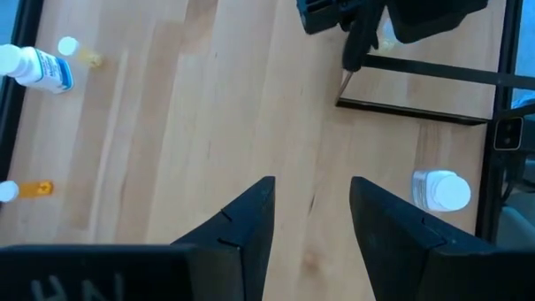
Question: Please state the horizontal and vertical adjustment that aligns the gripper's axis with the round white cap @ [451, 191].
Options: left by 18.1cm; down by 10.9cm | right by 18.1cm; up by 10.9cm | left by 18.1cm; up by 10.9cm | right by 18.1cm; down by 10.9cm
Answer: right by 18.1cm; down by 10.9cm

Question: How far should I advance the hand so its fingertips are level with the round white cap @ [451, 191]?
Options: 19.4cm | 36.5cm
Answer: 19.4cm

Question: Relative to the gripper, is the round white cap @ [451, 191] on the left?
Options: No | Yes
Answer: No

